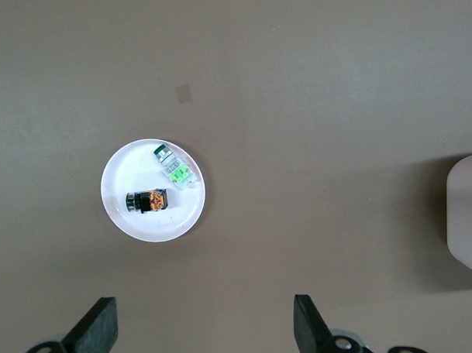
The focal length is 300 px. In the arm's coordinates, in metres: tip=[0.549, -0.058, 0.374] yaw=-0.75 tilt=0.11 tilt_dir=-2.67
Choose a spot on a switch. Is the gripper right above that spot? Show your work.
Switch: pixel (148, 201)
Going straight down, the gripper lands at: (228, 183)
Gap right in the picture ~ -0.139 m
Gap up in the picture ~ -0.024 m
Picture right, in the arm's axes = (cos(yaw), sin(yaw)) = (cos(-0.75), sin(-0.75)) = (0.732, -0.682)
Picture up, in the arm's axes = (-sin(yaw), cos(yaw)) = (0.682, 0.732)
Move = gap right * picture right + gap up * picture up = -0.139 * (0.732, -0.682) + (-0.024) * (0.682, 0.732) = (-0.118, 0.077) m
Target = tip + move = (0.549, -0.058) + (-0.118, 0.077) = (0.431, 0.019) m
Length of the move = sqrt((-0.118)**2 + 0.077**2) = 0.141 m
Lined up (within 0.02 m)? 0.141 >= 0.02, so no
